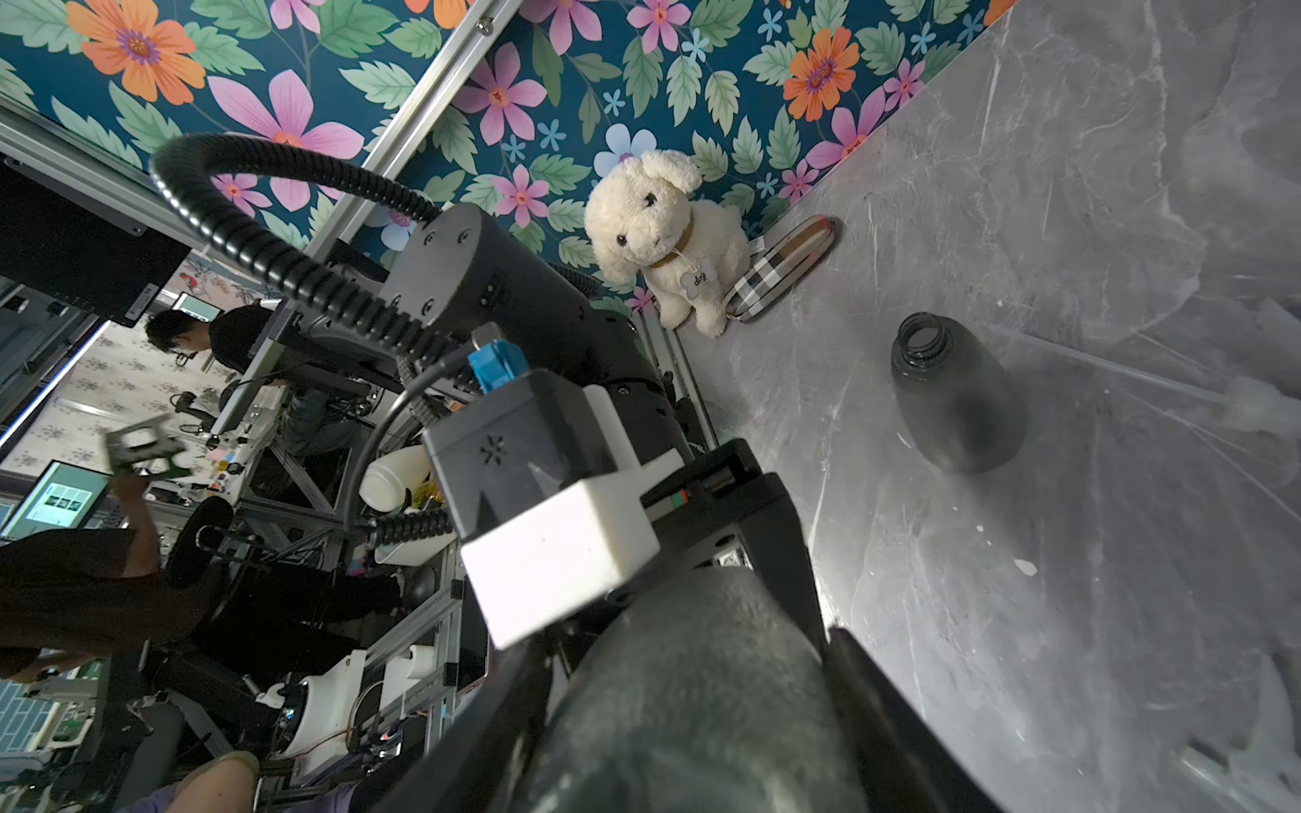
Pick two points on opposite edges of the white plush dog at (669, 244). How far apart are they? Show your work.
Physical span ≈ 21.2 cm
Opposite edges: (612, 172), (725, 314)
Apparent span = √((725 − 612)² + (314 − 172)²) = 181 px
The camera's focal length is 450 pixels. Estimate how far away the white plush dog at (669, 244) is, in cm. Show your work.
Distance = focal length × physical span / apparent span = 450 × 21.2 / 181 = 52.7 cm
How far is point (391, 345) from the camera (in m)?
0.116
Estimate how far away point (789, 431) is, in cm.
49.6
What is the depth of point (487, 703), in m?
0.075
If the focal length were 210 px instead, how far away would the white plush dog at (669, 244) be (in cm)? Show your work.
Distance = focal length × physical span / apparent span = 210 × 21.2 / 181 = 24.6 cm
